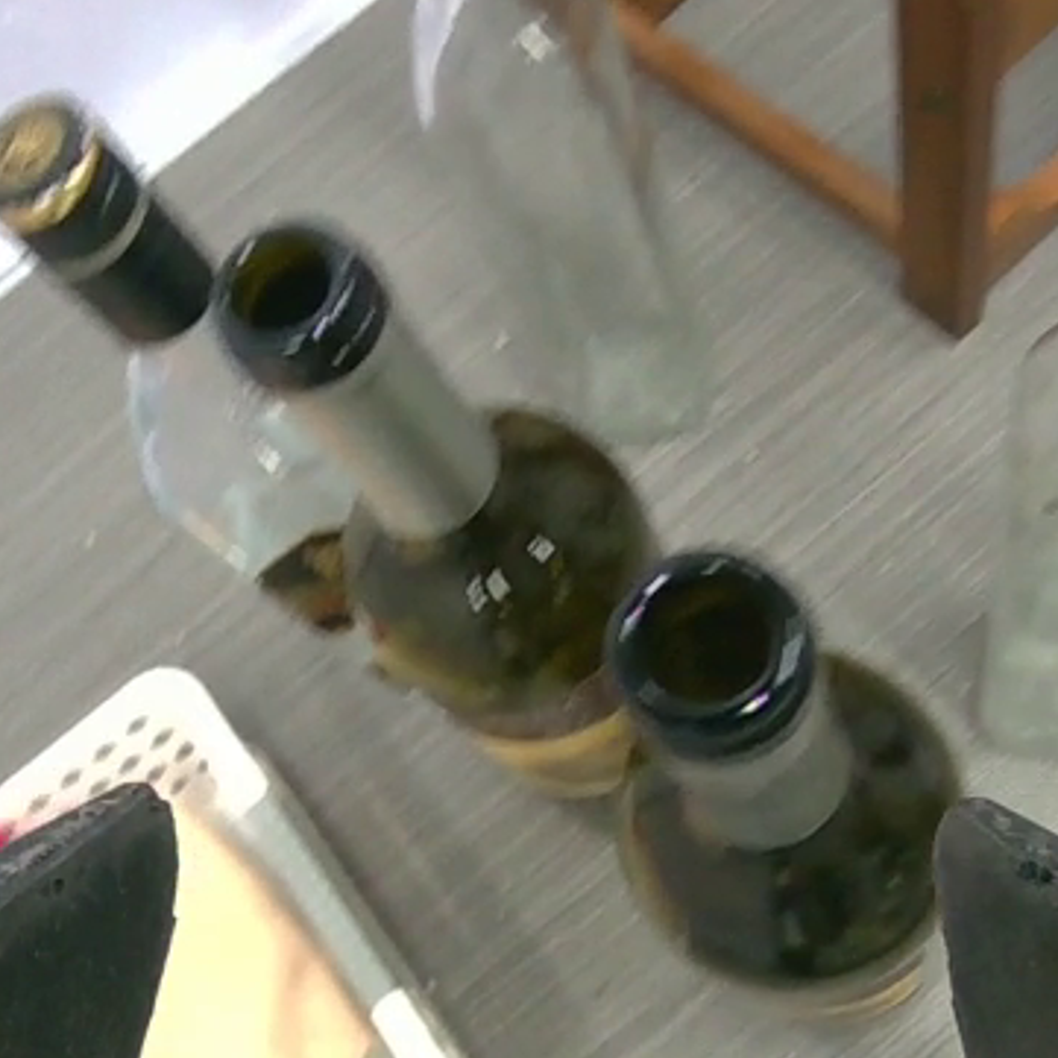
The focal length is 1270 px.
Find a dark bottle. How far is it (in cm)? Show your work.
Position in the image: (496, 529)
Edge pixels: (353, 603), (517, 407)
Apparent size = sqrt((517 - 353)^2 + (603 - 407)^2) = 256 px
True size ≈ 5.8 cm
Distance from the camera = focal length * true size / apparent size = 1270 * 5.8 / 256 = 28.8 cm
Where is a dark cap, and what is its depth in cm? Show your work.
Position in the image: (57, 186)
Edge pixels: (51, 268), (140, 179)
Apparent size = sqrt((140 - 51)^2 + (268 - 179)^2) = 126 px
True size ≈ 2.6 cm
Distance from the camera = focal length * true size / apparent size = 1270 * 2.6 / 126 = 26.2 cm
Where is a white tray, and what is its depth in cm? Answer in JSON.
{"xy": [153, 740], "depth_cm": 45.2}
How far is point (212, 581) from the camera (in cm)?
54.1
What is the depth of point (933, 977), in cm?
41.7
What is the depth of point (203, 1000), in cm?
39.5
